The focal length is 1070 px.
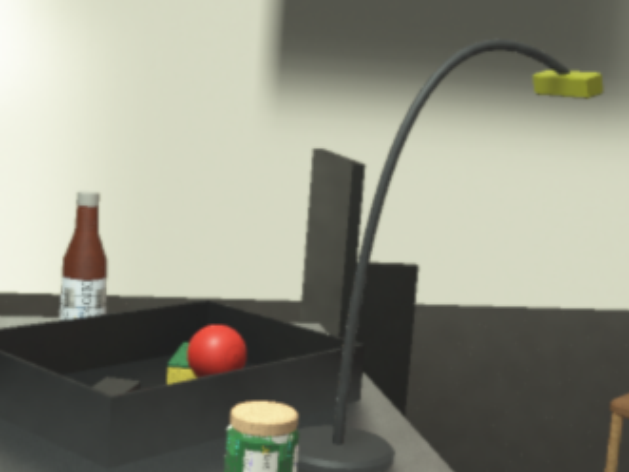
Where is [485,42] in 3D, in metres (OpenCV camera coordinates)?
(0.188, -0.212, 1.172)

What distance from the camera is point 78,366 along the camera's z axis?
4.639ft

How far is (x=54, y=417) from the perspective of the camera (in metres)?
1.15

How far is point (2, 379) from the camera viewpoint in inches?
47.86

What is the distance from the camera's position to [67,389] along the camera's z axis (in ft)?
3.71

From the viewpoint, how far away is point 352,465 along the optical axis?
3.632ft

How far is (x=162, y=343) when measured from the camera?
4.969ft

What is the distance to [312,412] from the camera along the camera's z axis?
131.9cm

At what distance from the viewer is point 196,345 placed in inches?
50.65

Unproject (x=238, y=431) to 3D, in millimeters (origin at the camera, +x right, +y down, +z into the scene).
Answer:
(-70, 180, 987)

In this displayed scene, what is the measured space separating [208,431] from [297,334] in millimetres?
289
